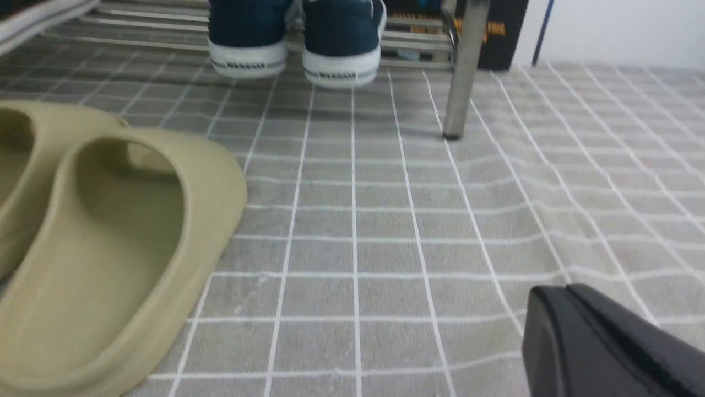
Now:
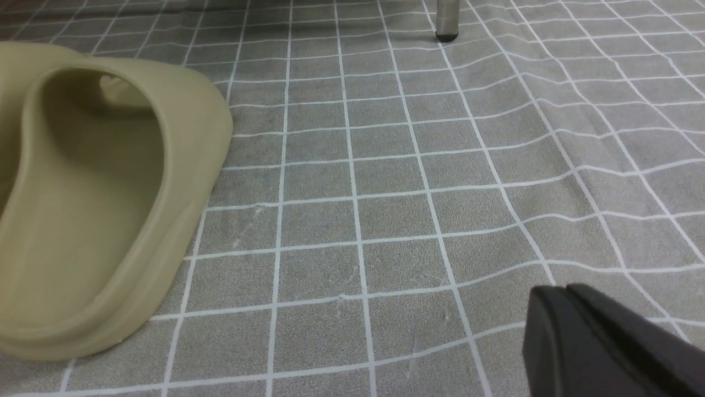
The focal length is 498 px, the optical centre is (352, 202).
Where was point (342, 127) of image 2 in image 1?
[349, 207]
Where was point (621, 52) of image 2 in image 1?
[612, 166]
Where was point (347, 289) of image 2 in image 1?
[341, 364]
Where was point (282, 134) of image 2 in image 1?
[291, 209]
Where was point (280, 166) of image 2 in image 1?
[287, 239]
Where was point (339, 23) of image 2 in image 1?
[354, 113]
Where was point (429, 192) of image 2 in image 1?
[427, 276]
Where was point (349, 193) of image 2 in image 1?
[350, 270]
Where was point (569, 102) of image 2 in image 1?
[563, 206]
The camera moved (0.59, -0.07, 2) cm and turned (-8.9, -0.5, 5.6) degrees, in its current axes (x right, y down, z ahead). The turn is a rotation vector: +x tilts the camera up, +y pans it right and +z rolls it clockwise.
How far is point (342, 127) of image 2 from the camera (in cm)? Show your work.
In image 1: (349, 207)
Lens distortion: small
Corrected for the turn = (349, 207) rotated by (8.9, 0.5, -5.6) degrees = (350, 129)
Shift in x = 350 - 342 = 8 px, too small to triangulate
Depth ≈ 38.7 cm
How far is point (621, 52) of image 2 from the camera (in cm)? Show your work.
In image 1: (612, 166)
Lens distortion: small
Corrected for the turn = (612, 166) rotated by (8.9, 0.5, -5.6) degrees = (616, 60)
Shift in y = 60 - 52 = 8 px, too small to triangulate
Depth ≈ 45.3 cm
